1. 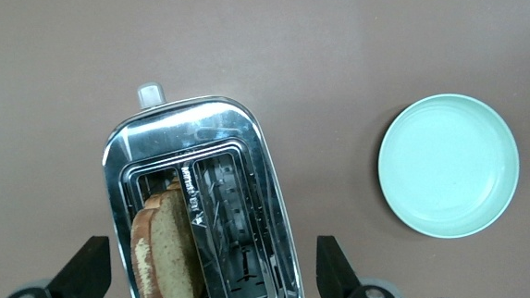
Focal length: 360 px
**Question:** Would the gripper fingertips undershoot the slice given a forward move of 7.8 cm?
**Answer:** Yes

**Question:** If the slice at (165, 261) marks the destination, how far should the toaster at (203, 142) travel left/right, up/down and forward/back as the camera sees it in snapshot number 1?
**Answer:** 2.9 cm to the left, 9.5 cm down, 2.9 cm back

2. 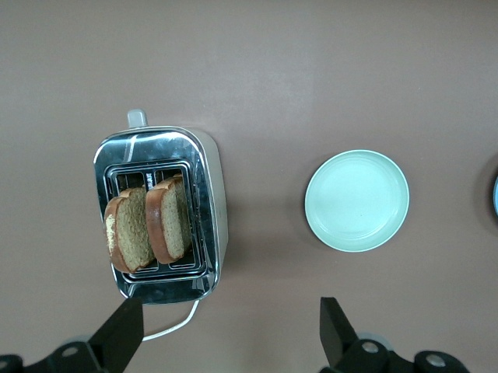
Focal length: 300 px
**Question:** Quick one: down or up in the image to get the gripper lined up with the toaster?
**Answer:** Up

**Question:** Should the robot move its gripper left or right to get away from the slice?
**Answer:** Right

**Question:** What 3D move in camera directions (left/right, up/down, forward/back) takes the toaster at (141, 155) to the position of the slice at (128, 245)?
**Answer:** 1.4 cm to the left, 11.5 cm down, 0.7 cm back

